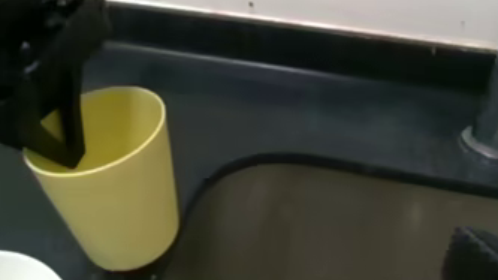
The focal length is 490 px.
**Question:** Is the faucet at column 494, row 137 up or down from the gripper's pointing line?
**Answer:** down

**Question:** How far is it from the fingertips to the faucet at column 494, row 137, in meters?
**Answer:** ~0.356 m

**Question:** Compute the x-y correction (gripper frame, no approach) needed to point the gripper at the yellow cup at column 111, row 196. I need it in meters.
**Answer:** 0.049 m left and 0.094 m down

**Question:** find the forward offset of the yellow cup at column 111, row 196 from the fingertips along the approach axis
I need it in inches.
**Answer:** ~4.2 in

